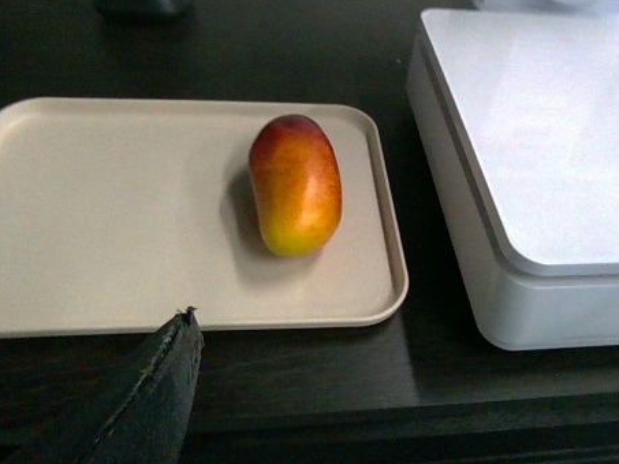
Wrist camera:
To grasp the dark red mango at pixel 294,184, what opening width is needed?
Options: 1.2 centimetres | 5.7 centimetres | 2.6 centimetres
5.7 centimetres
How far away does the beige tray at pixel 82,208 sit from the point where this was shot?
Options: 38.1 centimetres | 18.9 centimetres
38.1 centimetres
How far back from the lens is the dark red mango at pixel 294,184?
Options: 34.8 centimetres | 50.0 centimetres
34.8 centimetres
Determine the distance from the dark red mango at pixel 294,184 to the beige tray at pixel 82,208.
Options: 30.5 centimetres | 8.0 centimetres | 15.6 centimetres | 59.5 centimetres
15.6 centimetres
